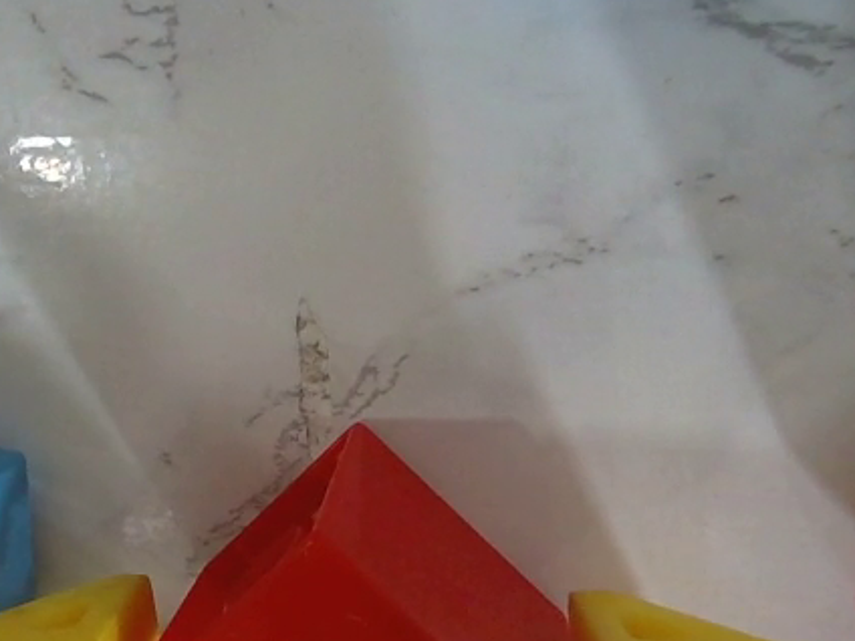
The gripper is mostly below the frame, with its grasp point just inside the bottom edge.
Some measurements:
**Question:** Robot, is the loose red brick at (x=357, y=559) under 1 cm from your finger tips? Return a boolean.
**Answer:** False

